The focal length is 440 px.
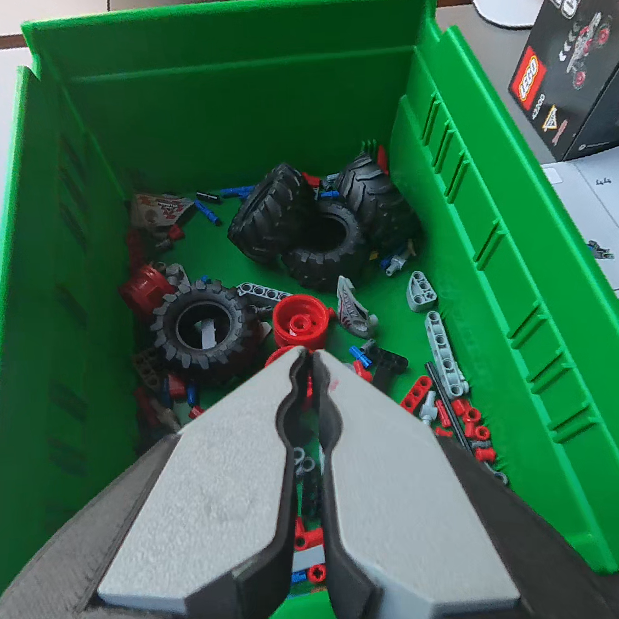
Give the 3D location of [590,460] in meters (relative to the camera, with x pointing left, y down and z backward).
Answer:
(-0.108, 0.060, -0.160)

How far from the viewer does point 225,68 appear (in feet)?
0.91

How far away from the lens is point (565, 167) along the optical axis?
1.149 feet

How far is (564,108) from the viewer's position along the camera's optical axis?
346 mm

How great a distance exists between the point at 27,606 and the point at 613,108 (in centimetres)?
40.1

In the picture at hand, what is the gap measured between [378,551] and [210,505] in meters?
0.03

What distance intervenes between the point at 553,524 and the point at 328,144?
0.27m

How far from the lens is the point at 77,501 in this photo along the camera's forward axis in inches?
6.12

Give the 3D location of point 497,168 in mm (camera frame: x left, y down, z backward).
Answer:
(-85, -59, -218)

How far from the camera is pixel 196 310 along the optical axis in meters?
0.24

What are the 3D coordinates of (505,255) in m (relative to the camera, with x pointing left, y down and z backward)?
(-0.090, -0.021, -0.212)

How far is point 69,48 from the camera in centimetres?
24.8

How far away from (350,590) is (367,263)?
227 millimetres

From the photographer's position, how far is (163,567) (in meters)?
0.06

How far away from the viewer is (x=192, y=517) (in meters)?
0.07

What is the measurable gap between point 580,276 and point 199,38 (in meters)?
0.22

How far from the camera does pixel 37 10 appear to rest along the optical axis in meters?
0.46
